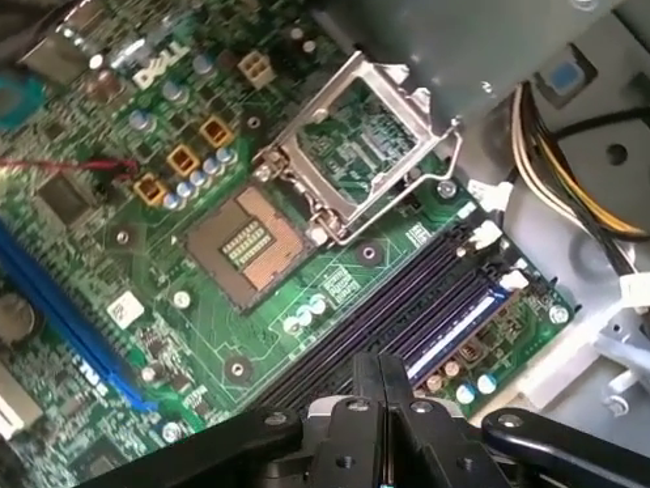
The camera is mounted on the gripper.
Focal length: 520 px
**Question:** What distance is pixel (582, 202) from the camera at, in inches? Round it. Just the number.
**Answer:** 9

**Question:** What distance is the bluish strip at (457, 331) from the camera at, in inches? Round it. Just the number.
**Answer:** 8

**Question:** What distance is the open processor socket at (355, 152) from the camera at, in inches? Round it. Just the number.
**Answer:** 9

**Question:** What distance is the green motherboard at (120, 131) from the camera at, in inches? Round it. Just the number.
**Answer:** 9

**Question:** What distance is pixel (311, 377) from the camera at, in inches? Round it. Just the number.
**Answer:** 9

**Question:** What distance is pixel (406, 109) from the camera at, in inches? Round it. Just the number.
**Answer:** 8

**Question:** If you measured straight from the green motherboard at (120, 131) to the open processor socket at (355, 152) with a ruler, what would you get, in inches? Round it. Just the number.
**Answer:** 4

